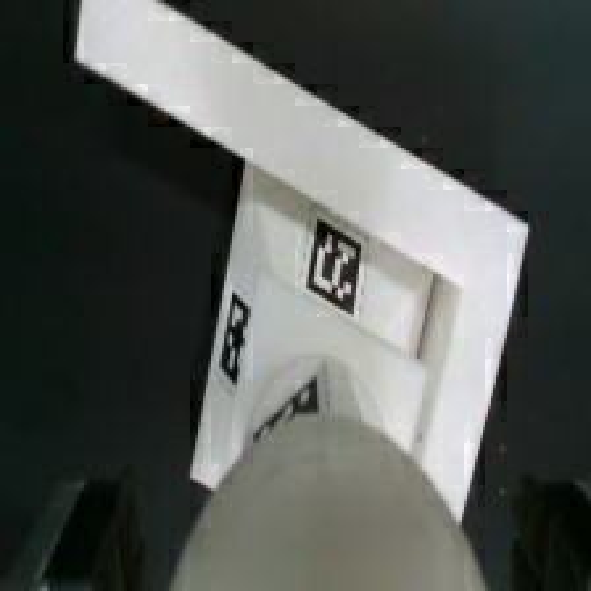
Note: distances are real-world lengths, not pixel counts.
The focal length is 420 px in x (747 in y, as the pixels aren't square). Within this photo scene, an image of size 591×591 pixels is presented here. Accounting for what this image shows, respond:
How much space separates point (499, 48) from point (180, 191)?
5.62 inches

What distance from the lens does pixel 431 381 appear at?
0.168 m

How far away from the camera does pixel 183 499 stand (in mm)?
200

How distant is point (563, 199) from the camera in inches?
7.29

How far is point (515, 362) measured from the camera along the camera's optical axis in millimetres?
193

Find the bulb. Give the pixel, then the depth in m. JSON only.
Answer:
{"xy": [323, 489], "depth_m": 0.061}

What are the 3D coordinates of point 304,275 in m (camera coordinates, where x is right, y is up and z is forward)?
(0.002, 0.003, 0.168)

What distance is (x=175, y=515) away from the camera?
0.660 ft

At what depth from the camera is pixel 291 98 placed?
0.494 ft

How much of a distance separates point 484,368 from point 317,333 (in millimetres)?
76

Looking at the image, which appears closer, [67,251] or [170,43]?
[170,43]

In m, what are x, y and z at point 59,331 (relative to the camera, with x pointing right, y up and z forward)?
(-0.111, -0.010, 0.193)

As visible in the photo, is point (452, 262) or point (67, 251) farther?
point (67, 251)

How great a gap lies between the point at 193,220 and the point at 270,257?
42 mm

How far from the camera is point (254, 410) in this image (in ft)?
0.422

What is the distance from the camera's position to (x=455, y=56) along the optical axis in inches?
7.06

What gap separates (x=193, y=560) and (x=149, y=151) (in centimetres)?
14.2
